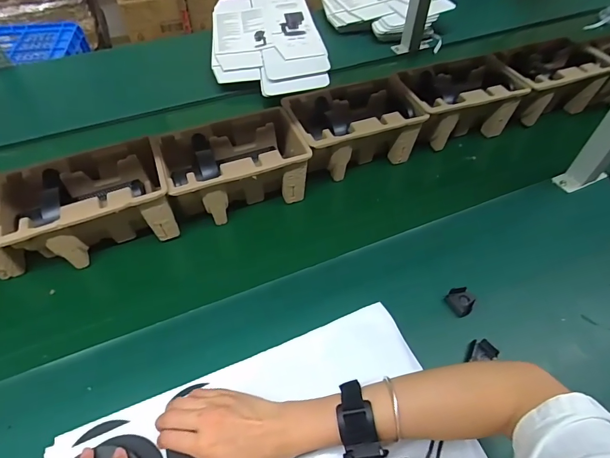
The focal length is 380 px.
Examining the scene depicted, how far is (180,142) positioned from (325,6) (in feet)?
2.538

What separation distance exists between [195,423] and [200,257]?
348mm

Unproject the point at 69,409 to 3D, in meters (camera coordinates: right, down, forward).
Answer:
(-0.277, 0.213, 0.450)

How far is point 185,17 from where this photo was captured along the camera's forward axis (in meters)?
1.645

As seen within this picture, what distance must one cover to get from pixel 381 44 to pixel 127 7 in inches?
43.91

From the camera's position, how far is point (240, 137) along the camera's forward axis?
653 millimetres

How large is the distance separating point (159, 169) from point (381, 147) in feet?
1.303

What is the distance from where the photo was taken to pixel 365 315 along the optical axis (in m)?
0.495

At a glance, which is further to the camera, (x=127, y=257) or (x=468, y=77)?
(x=468, y=77)

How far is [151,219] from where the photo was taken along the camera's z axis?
1.850ft

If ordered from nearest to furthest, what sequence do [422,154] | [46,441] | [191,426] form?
1. [191,426]
2. [46,441]
3. [422,154]

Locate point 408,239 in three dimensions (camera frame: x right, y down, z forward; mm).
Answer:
(189, 20, 695)

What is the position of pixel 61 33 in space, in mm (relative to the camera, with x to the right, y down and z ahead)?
(-809, -647, 1265)

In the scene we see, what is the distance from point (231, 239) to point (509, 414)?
494 millimetres

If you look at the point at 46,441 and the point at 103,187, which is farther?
the point at 103,187

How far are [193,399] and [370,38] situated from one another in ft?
3.319

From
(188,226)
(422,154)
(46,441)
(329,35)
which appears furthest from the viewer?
(329,35)

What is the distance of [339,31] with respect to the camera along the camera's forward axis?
107.6 centimetres

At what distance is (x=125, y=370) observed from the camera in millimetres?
484

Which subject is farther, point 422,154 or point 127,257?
point 422,154

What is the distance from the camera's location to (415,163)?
75.8cm

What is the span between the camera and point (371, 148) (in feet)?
2.309

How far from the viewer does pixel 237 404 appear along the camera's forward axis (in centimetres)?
38.7
